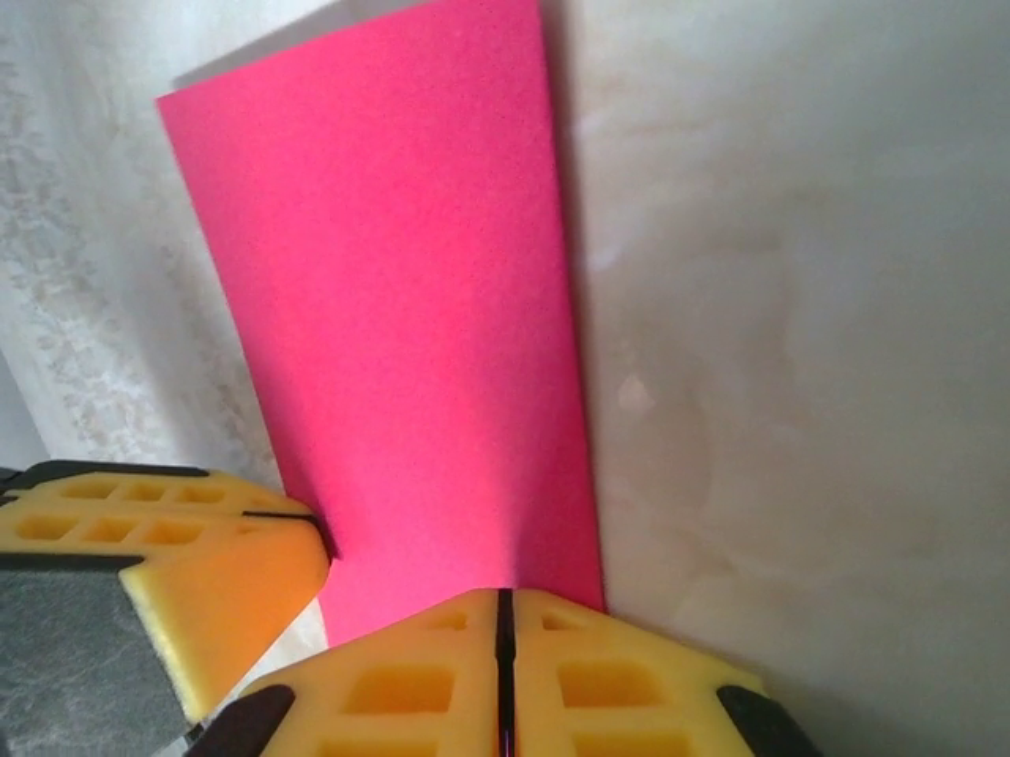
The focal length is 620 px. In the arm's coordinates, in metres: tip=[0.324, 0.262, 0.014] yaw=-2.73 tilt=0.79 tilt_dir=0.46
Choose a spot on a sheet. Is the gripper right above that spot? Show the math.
Sheet: pixel (403, 316)
Going straight down, the gripper lands at: (526, 606)
Error right in the picture ≈ -0.023 m
Error up in the picture ≈ 0.042 m
Picture right, in the arm's axes = (cos(yaw), sin(yaw)) = (cos(-2.73), sin(-2.73)) = (-0.916, -0.400)
Picture up, in the arm's axes = (-sin(yaw), cos(yaw)) = (0.400, -0.916)
Move = error right * picture right + error up * picture up = -0.023 * (-0.916, -0.400) + 0.042 * (0.400, -0.916) = (0.038, -0.029) m
Target = tip + move = (0.324, 0.262) + (0.038, -0.029) = (0.362, 0.233) m
Distance to move = sqrt(0.038^2 + (-0.029)^2) = 0.048 m
Lined up (within 0.02 m)? 0.048 >= 0.02, so no
